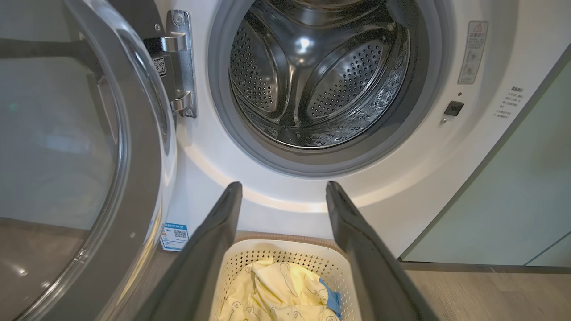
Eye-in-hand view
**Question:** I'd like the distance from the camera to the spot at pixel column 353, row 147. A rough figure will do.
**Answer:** 39 cm

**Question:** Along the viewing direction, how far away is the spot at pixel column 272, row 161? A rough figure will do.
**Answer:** 38 cm

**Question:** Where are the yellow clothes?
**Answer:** The yellow clothes are in the basket on the floor.

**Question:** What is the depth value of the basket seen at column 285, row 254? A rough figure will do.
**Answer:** 50 cm

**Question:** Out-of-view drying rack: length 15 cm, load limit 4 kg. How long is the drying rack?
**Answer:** The drying rack is 15 cm long.

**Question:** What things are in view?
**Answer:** Washing machine, basket, clothes, gripper fingers, cabinet, floor

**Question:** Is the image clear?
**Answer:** Yes, the image is mostly sharp and evenly lit.

